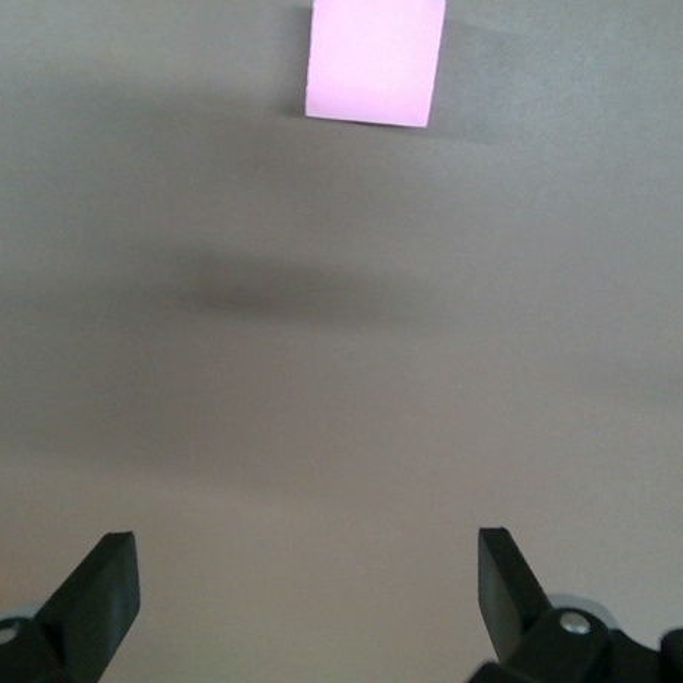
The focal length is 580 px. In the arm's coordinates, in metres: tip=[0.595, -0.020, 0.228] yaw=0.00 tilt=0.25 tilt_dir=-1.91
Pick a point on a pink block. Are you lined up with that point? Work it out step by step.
Pink block: pixel (376, 39)
Where the gripper would land: (358, 294)
Offset right in the image ≈ 0.012 m
Offset up in the image ≈ 0.146 m
Image right, in the arm's axes = (cos(yaw), sin(yaw)) = (cos(0.00), sin(0.00)) = (1.000, 0.000)
Image up, in the arm's axes = (-sin(yaw), cos(yaw)) = (0.000, 1.000)
Move = offset right · image right + offset up · image up = 0.012 · (1.000, 0.000) + 0.146 · (0.000, 1.000) = (0.012, 0.146) m
New position = tip + move = (0.595, -0.020) + (0.012, 0.146) = (0.607, 0.126) m
Distance to move = √(0.012² + 0.146²) = 0.146 m
Lined up (within 0.02 m)? 0.146 ≥ 0.02, so no
